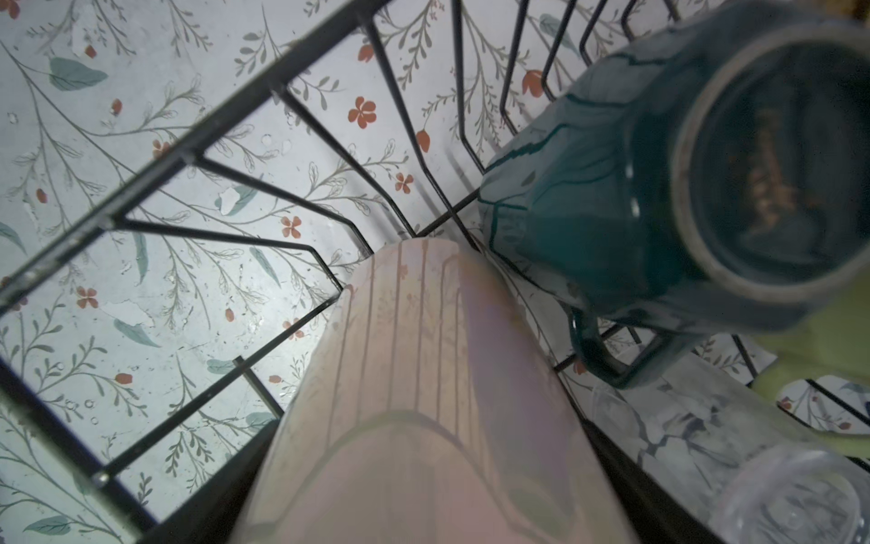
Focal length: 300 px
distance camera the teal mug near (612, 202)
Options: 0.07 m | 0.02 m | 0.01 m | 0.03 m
0.07 m
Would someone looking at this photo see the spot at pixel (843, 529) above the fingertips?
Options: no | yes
no
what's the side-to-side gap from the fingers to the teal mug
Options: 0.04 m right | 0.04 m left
0.04 m right
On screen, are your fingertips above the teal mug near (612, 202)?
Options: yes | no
no
